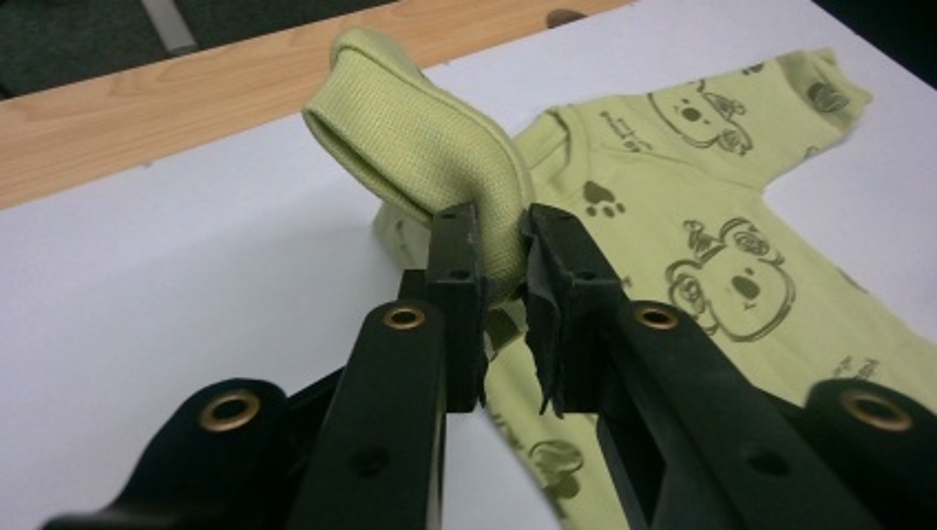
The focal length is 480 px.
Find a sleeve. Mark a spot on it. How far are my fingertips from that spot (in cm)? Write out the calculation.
Where the fingertips would meet: pixel (511, 273), depth ≈ 11.2 cm
Sleeve: pixel (427, 138), depth ≈ 10.5 cm
Forward = object depth − fingertip depth = 10.5 − 11.2 = -0.7 cm
Right of the fingertips ≈ -1.9 cm
Down from the fingertips ≈ -3.0 cm
Total distance = √(forward² + right² + down²) = √((-0.7)² + (-1.9)² + (-3.0)²) = 3.6 cm
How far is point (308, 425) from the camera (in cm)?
7.0
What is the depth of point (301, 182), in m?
0.271
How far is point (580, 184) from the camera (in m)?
0.294
